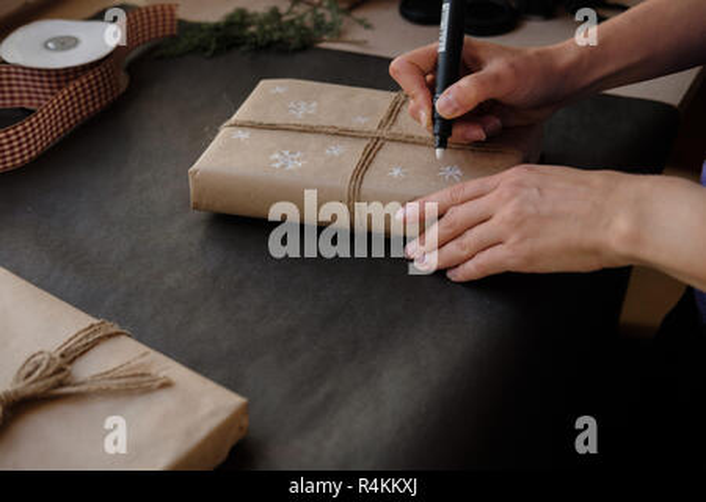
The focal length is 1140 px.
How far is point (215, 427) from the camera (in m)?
0.695
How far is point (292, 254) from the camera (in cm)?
85.3
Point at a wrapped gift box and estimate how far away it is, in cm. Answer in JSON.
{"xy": [333, 152], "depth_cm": 87.7}
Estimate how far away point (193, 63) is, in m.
1.100
